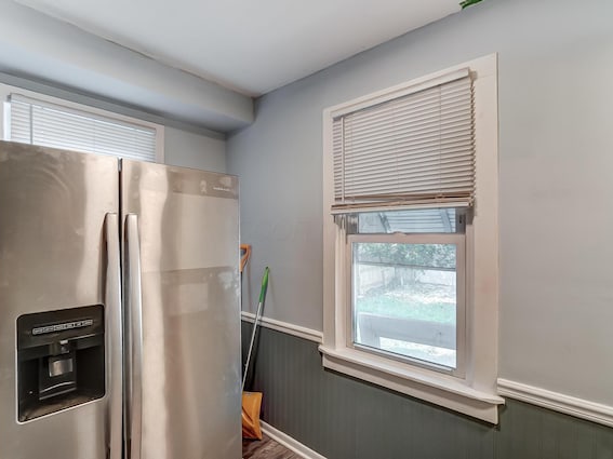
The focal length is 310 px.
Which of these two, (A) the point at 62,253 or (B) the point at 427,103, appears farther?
(B) the point at 427,103

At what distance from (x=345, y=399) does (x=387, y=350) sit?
0.39 m

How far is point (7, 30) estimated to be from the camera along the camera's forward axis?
1.34 meters

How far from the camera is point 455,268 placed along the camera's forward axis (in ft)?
4.86

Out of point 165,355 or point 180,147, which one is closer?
point 165,355

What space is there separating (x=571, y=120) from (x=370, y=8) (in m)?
0.93

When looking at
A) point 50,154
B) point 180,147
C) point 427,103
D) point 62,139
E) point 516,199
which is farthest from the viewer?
point 180,147

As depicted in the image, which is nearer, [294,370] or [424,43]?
[424,43]

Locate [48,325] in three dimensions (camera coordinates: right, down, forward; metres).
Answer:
(-0.88, 0.33, 1.05)

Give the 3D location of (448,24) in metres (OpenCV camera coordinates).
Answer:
(0.65, -0.94, 1.44)

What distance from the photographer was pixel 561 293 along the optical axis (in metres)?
1.17

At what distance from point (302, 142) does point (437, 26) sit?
935 mm

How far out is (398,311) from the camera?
5.53 ft

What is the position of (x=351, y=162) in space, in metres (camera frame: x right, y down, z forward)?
(0.26, -0.38, 1.77)

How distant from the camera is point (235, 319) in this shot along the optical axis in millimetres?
1559

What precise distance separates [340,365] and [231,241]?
0.95 meters

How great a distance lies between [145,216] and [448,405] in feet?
5.07

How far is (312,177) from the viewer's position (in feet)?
6.47

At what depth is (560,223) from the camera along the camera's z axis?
1167 millimetres

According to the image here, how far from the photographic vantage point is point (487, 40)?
1.33m

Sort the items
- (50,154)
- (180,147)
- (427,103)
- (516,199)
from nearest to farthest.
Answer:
(50,154)
(516,199)
(427,103)
(180,147)

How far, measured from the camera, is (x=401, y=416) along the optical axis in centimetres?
157

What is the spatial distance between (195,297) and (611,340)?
1.58 metres
